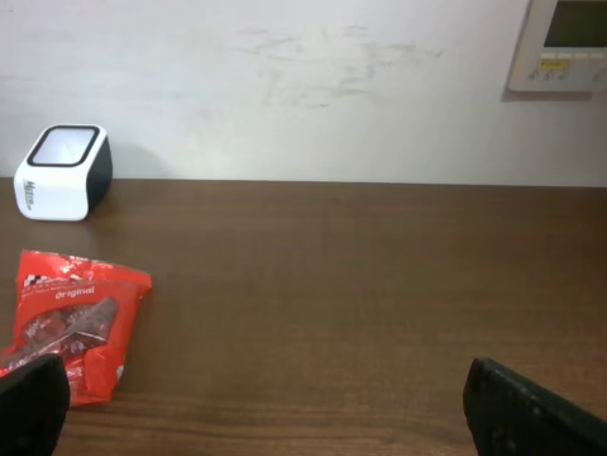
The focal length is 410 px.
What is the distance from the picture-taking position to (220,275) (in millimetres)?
412

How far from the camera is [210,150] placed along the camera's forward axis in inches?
23.85

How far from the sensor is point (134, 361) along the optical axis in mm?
307

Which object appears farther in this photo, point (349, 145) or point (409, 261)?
point (349, 145)

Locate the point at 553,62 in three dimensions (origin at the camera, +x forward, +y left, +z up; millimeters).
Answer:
(568, -327, 217)

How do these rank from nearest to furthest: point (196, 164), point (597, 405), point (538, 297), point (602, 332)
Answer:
point (597, 405), point (602, 332), point (538, 297), point (196, 164)

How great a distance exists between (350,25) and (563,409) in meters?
0.548

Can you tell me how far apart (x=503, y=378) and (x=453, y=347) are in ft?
0.938

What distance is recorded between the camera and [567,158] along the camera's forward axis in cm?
65.0

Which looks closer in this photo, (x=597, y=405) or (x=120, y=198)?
(x=597, y=405)

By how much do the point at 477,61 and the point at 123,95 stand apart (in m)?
0.487

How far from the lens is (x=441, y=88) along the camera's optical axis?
0.584 metres

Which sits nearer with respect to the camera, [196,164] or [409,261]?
[409,261]

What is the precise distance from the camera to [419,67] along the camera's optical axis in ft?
1.865

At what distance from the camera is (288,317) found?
0.366 metres

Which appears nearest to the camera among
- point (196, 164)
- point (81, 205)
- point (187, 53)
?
point (81, 205)

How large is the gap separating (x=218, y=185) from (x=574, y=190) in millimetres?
547

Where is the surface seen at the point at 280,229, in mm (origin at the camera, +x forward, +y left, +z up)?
(502, 30, -2)

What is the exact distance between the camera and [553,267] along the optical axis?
0.468 meters

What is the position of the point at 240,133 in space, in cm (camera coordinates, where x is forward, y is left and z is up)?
(59.6, 9.3, 13.8)

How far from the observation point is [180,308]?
1.198 ft

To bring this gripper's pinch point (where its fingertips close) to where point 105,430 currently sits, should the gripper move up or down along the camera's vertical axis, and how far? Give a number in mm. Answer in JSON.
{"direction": "down", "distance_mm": 98}

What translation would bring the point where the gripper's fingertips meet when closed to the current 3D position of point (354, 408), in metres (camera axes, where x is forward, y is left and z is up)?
(0.195, -0.044, -0.091)

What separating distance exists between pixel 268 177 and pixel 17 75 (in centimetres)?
38.4

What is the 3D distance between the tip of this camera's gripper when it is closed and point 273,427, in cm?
20.2

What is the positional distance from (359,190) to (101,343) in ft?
1.431

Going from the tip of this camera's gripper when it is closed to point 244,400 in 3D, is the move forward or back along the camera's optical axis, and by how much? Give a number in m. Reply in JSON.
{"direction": "forward", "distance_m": 0.191}
